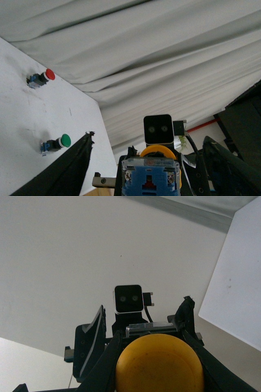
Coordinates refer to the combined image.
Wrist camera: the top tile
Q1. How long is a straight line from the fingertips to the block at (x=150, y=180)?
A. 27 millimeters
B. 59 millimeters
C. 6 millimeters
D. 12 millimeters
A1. A.

